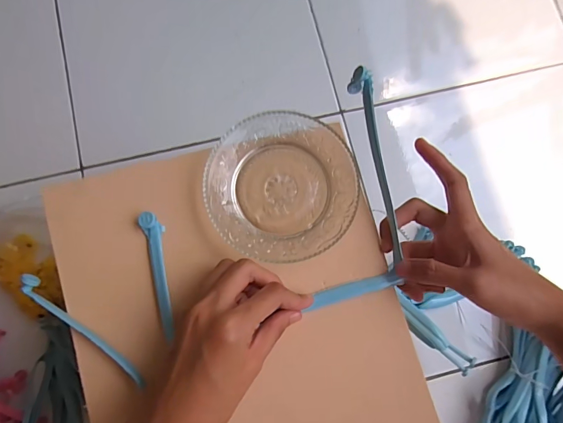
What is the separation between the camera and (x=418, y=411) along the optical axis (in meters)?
0.27

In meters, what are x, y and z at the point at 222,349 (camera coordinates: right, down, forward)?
(-0.034, 0.081, 0.220)

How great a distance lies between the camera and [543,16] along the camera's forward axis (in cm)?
62.2

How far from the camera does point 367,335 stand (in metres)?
0.29

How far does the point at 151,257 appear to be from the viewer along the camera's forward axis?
0.937ft

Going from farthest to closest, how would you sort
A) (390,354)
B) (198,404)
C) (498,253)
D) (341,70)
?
(341,70)
(390,354)
(498,253)
(198,404)

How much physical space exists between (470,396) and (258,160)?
0.44 meters

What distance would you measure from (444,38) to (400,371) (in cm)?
54.2

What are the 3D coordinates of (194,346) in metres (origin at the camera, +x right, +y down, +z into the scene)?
(-0.052, 0.080, 0.224)

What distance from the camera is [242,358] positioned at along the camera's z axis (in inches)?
8.89

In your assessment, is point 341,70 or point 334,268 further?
point 341,70

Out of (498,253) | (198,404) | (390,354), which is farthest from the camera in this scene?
(390,354)

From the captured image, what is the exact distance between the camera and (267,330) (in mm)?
261

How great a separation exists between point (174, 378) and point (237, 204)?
129mm

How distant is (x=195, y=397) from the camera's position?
8.56 inches

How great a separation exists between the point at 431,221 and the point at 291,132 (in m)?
0.13

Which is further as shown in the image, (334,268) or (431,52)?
(431,52)

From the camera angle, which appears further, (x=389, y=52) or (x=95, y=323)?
(x=389, y=52)

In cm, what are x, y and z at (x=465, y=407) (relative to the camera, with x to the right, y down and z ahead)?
(24.3, 26.0, 49.9)

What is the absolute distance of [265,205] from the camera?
0.30 m

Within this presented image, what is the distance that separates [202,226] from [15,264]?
0.36 meters

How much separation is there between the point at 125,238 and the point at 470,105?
53.5cm

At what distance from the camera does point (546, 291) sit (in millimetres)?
243
